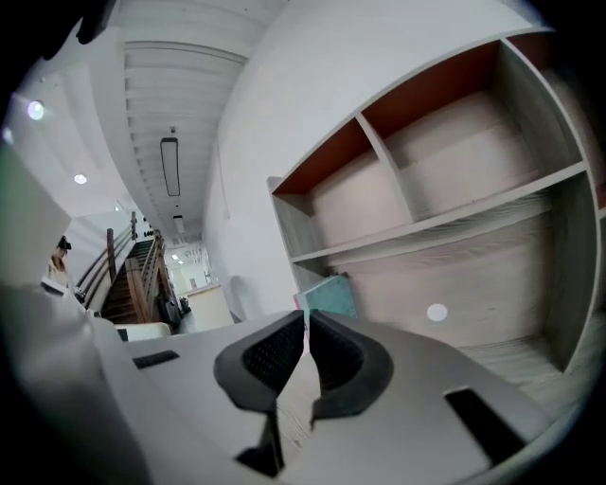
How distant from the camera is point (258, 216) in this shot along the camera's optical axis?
81.8cm

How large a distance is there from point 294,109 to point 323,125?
0.680 ft

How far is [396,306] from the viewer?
1.062 feet

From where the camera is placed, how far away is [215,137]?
1.496 meters

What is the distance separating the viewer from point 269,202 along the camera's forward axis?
2.285ft

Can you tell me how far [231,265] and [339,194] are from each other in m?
1.558

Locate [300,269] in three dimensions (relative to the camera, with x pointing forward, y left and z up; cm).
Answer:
(41.3, 1.5, -8.3)

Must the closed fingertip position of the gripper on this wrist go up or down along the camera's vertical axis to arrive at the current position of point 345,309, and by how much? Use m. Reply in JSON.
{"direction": "down", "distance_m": 0.146}

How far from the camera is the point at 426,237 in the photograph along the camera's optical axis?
25.0 centimetres

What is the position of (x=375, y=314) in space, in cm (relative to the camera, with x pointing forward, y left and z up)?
(37.1, -20.5, -21.5)

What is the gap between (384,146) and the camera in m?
0.219

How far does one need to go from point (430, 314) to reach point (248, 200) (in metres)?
1.023

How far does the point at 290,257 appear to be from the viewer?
0.400m

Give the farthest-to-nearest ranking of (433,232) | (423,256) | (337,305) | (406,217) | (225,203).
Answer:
(225,203) > (337,305) > (423,256) > (433,232) > (406,217)

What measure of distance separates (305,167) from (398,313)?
1.472 ft

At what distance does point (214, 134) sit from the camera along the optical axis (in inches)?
59.12

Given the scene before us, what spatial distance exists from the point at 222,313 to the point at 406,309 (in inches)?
47.83

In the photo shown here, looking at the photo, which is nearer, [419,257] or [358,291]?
[419,257]

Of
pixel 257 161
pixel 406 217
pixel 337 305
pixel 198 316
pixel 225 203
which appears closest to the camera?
pixel 406 217

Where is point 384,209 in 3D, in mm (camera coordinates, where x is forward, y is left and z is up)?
(316, -191, 76)

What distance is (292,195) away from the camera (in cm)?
46.4

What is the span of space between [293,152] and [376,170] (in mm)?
351

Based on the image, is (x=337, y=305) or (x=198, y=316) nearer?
(x=337, y=305)

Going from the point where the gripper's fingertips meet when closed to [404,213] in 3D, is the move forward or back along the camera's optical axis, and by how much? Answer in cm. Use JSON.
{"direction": "forward", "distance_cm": 7.2}

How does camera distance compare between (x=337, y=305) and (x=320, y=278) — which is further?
(x=320, y=278)

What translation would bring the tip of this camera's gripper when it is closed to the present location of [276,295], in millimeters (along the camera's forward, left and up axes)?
(707, 164, -268)

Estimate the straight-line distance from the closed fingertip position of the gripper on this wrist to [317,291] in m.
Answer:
0.254
